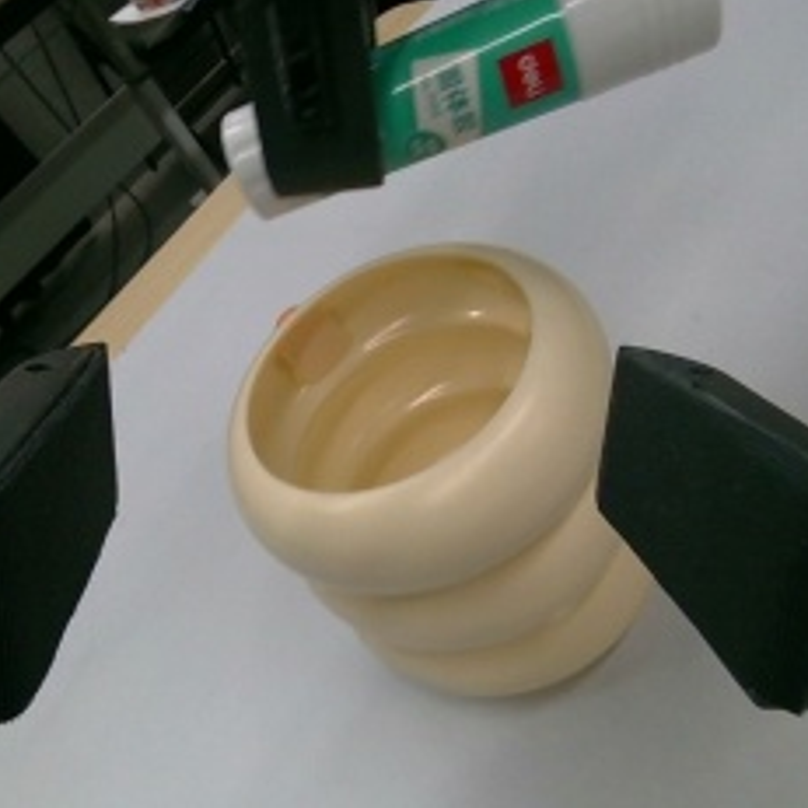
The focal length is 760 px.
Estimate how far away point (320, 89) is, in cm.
14.0
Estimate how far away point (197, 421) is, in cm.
38.0
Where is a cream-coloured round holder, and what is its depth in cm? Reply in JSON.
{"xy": [417, 428], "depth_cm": 24.8}
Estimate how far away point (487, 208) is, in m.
0.372
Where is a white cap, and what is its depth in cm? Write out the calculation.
Position in the image: (641, 12)
Endpoints: (568, 33), (718, 33)
Size in pixels = 718 - 568 = 150 px
True size ~ 2.8 cm
Distance = focal length * true size / size in pixels = 760 * 2.8 / 150 = 14.2 cm
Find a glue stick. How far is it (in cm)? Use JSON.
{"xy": [585, 29], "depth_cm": 14.2}
